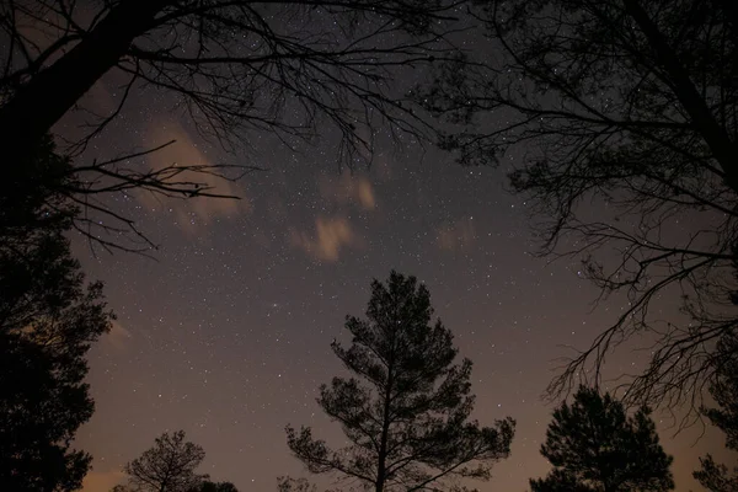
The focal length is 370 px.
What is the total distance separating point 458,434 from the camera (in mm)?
9727

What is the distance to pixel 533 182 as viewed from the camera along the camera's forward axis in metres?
3.97

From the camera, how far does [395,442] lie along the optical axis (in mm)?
10023

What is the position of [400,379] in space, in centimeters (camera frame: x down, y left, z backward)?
(387, -91, -1076)

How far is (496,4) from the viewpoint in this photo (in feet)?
12.1

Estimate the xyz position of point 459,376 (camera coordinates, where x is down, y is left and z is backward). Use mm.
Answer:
(3720, -2567, -10547)

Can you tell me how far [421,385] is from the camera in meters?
10.7

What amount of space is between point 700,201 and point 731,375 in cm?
156

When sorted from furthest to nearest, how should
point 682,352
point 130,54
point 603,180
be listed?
point 603,180
point 682,352
point 130,54

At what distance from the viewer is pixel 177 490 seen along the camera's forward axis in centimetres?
2070

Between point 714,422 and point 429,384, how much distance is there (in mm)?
9643

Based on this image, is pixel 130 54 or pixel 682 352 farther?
pixel 682 352

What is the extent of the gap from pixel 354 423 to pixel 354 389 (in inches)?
35.0

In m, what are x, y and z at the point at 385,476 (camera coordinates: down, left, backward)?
(6.05, -0.44, -9.74)

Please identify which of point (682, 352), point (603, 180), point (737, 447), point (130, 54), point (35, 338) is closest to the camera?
point (130, 54)

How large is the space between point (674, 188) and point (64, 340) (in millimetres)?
11686

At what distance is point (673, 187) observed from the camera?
136 inches

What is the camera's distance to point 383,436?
33.1 ft

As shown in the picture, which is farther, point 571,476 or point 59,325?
point 571,476

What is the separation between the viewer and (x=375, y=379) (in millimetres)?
10844

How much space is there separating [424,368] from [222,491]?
750 inches

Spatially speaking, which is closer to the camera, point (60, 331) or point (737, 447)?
point (60, 331)

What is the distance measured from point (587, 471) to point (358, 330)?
10.5 meters
